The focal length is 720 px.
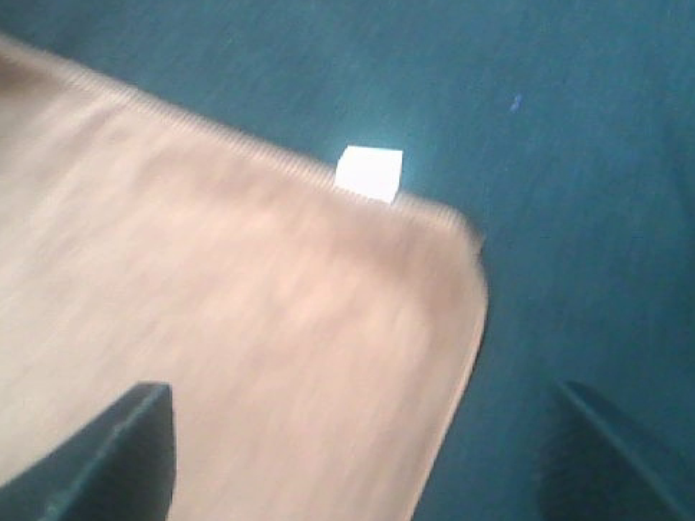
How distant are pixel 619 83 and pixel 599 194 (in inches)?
2.32

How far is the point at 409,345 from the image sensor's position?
0.295m

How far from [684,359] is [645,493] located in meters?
0.234

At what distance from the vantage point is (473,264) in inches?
12.06

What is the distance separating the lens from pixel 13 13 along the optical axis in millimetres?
351

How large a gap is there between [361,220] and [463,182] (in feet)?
0.161

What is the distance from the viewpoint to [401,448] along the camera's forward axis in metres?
0.281

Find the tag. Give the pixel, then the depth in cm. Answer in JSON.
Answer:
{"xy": [369, 171], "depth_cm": 32.1}

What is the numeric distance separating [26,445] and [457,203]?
0.200 m

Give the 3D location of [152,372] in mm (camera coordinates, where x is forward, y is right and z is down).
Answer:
(292, -78, 45)

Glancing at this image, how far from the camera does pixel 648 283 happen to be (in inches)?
11.99

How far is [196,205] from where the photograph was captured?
0.316 m

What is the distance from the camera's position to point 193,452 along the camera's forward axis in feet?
0.921

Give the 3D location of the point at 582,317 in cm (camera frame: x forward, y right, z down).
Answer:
(29.9, 9.8, 2.4)

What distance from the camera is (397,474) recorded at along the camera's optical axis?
0.278m
